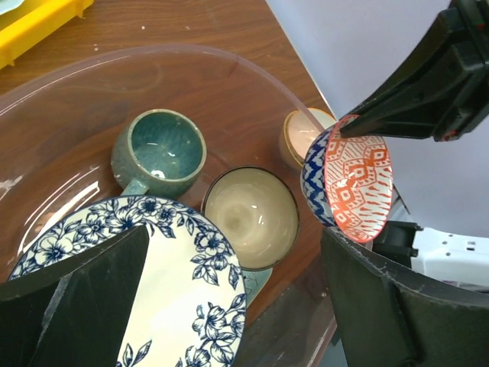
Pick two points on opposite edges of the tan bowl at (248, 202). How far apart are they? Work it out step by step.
Physical size ≈ 12.9 cm
Edges: (225, 173), (286, 255)
Apparent size = √((286 − 225)² + (255 − 173)²) = 102 px
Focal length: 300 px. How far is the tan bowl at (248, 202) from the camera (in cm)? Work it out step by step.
Depth = focal length × physical size / apparent size = 300 × 12.9 / 102 = 37.9 cm
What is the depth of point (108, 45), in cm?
43.3
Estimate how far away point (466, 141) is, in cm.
59.5
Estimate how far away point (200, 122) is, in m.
0.479
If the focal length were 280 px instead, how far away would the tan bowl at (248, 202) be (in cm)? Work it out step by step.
Depth = focal length × physical size / apparent size = 280 × 12.9 / 102 = 35.4 cm
